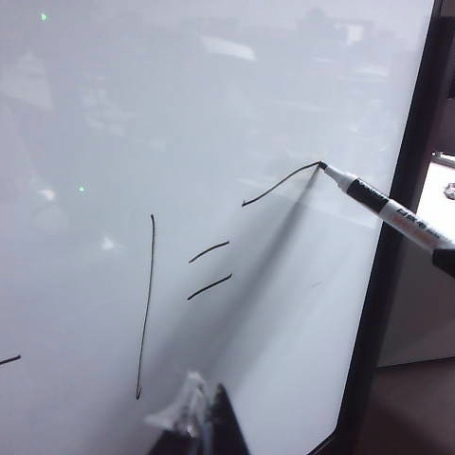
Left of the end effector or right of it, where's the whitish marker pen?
right

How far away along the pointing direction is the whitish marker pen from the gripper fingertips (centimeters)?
19.3

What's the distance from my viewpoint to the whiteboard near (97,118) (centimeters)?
19.6

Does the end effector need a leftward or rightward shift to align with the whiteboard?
left

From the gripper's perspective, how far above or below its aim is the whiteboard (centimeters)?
2.8 up

